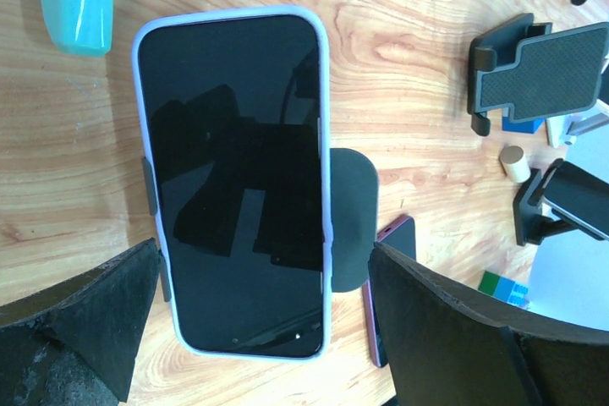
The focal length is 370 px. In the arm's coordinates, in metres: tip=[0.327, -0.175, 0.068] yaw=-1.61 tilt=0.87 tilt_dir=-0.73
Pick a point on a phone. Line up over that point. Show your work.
Phone: at (232, 63)
Spot straight below the gripper: (253, 244)
Offset right in the image ≈ -0.009 m
Offset up in the image ≈ 0.072 m
Image right, in the arm's axes = (cos(yaw), sin(yaw)) = (cos(-1.61), sin(-1.61)) = (-0.039, -0.999)
Image up, in the arm's axes = (-sin(yaw), cos(yaw)) = (0.999, -0.039)
Move = offset right × image right + offset up × image up = -0.009 × (-0.039, -0.999) + 0.072 × (0.999, -0.039) = (0.072, 0.006) m
New position = tip + move = (0.327, -0.175) + (0.072, 0.006) = (0.399, -0.169) m
Length of the move = √(0.072² + 0.006²) = 0.072 m
Already lined up (within 0.02 m)? 0.072 ≥ 0.02, so no
